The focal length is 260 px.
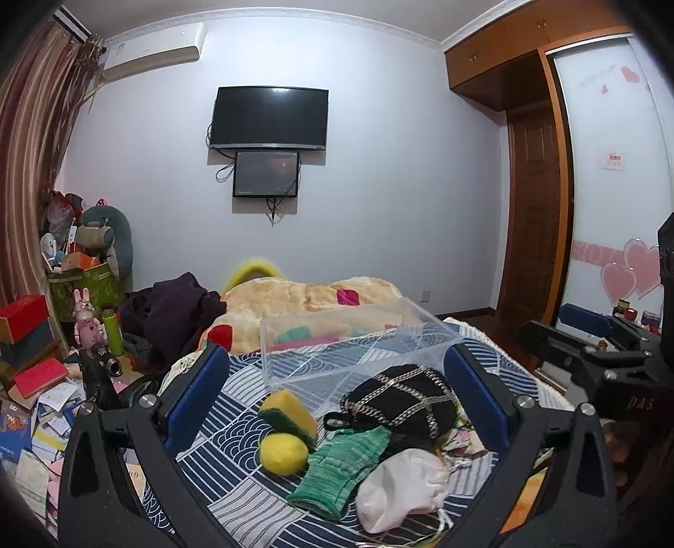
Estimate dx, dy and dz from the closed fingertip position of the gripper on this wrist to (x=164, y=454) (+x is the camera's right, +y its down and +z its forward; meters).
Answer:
(-0.044, 0.012, -0.088)

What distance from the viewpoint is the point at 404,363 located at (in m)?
0.290

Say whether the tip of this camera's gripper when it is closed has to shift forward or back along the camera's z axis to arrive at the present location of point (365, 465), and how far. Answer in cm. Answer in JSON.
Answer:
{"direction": "forward", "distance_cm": 5.0}

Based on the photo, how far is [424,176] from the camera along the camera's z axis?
1773 millimetres

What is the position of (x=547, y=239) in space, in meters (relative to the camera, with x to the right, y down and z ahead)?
(1.700, -0.274, 1.576)

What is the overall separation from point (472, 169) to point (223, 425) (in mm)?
2334

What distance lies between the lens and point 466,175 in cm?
187.0

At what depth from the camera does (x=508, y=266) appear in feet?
6.660

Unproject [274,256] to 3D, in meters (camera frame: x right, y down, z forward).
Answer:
(-0.408, -0.109, 1.629)

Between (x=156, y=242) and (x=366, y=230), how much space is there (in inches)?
56.41

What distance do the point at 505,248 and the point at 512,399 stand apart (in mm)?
2539

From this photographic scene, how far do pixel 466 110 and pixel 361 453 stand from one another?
2491 millimetres

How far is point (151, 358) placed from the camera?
2.061 feet

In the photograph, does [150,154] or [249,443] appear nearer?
[249,443]

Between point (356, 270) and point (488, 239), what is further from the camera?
point (488, 239)

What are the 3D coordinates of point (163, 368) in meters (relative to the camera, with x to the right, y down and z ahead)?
(-0.523, 0.286, 0.609)

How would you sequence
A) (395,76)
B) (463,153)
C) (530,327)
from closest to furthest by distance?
(530,327)
(395,76)
(463,153)

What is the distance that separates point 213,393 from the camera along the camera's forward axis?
89 millimetres

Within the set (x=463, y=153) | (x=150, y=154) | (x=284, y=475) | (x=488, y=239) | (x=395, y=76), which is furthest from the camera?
(x=488, y=239)

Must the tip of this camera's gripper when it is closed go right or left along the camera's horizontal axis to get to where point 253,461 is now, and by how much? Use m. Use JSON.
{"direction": "left", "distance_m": 0.089}

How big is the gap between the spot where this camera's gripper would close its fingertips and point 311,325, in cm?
29.7

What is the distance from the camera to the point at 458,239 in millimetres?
1976

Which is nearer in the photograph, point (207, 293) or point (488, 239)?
point (207, 293)

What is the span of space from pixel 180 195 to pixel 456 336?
166.6 cm

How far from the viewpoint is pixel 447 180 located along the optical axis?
1832 mm

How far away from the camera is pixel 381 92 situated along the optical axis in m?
1.546

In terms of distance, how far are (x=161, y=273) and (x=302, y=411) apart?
1655 mm
